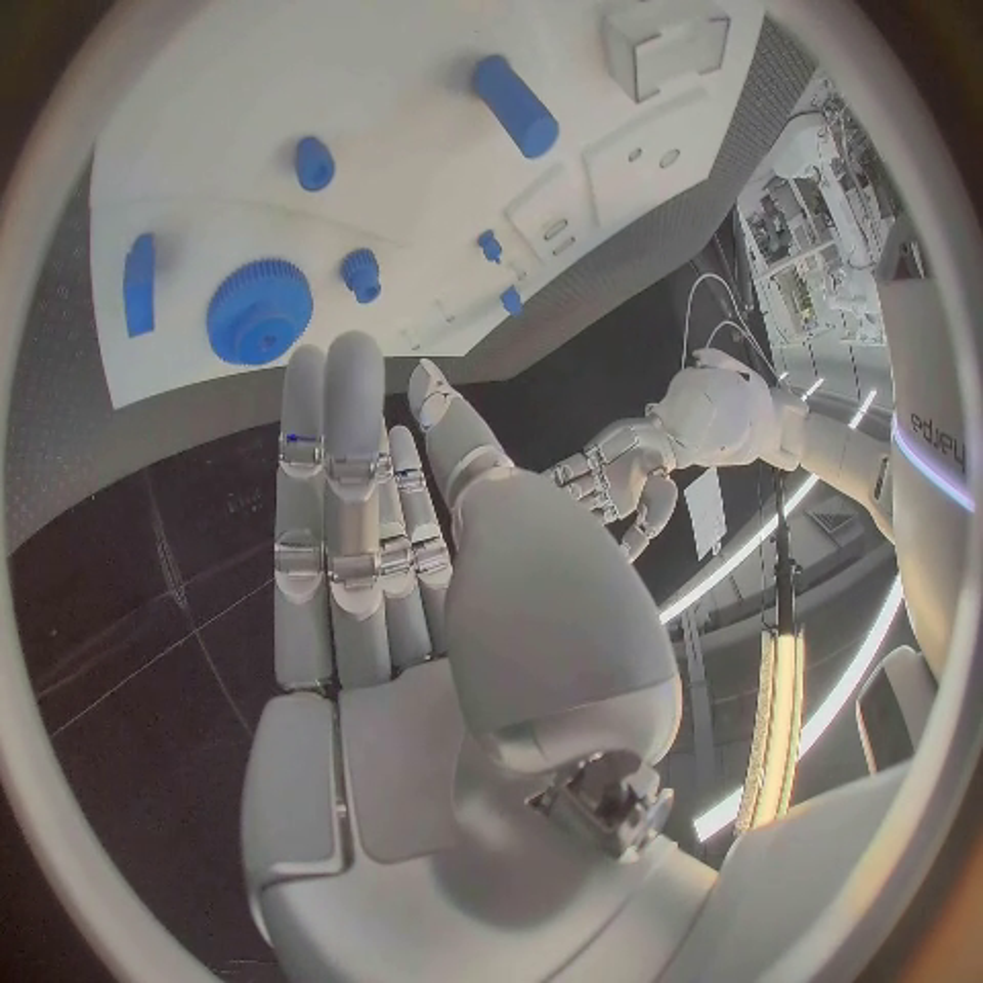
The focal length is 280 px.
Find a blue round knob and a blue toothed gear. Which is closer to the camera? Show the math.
Blue round knob: pixel (359, 271), depth ≈ 13.3 cm
Blue toothed gear: pixel (257, 312), depth ≈ 10.1 cm
Compare the depths: 10.1 < 13.3
Closer to the camera: blue toothed gear
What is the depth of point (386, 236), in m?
0.133
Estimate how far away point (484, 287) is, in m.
0.258
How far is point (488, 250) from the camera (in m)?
0.184
